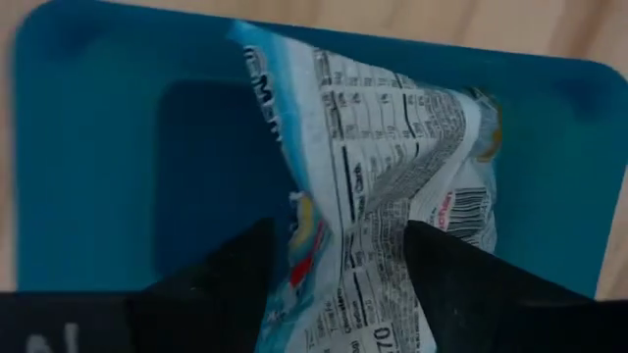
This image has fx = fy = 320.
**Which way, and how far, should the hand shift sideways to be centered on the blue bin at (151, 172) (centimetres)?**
From here, 9.1 cm left.

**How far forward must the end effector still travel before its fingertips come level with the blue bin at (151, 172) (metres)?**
0.050 m ahead.

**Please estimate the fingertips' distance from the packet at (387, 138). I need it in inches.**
1.5 in, roughly.

